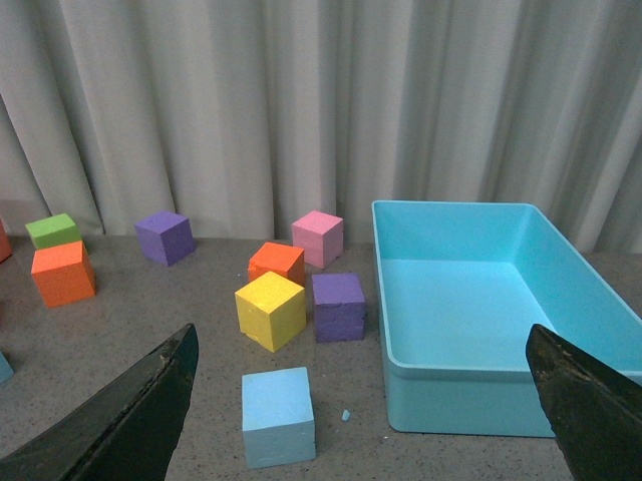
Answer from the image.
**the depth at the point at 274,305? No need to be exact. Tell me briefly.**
Somewhere near 18 in.

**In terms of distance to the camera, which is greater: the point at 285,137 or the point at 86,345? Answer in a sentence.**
The point at 285,137 is deeper.

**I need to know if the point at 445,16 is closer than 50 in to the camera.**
Yes.

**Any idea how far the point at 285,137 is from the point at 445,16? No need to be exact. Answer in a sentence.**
It comes to 12 in.

